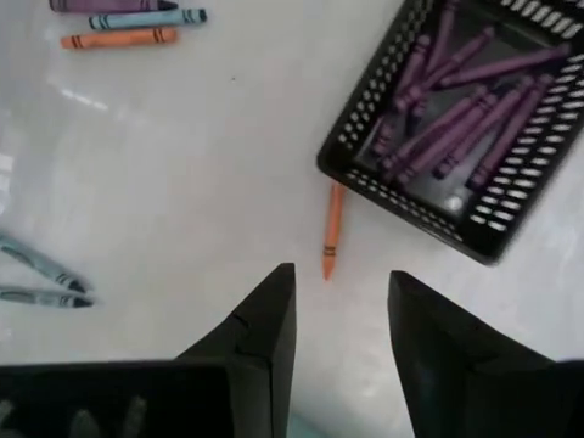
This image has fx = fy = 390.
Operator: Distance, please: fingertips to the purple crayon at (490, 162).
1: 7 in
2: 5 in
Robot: 1
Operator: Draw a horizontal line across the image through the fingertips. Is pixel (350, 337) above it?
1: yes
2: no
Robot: 2
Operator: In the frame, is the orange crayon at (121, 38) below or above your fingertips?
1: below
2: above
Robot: 2
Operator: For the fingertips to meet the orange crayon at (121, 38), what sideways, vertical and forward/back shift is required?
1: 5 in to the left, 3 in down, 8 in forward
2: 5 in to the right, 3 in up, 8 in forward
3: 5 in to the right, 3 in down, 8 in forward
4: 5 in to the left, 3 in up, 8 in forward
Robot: 4
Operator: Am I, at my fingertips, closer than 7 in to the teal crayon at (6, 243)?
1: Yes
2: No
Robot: 2
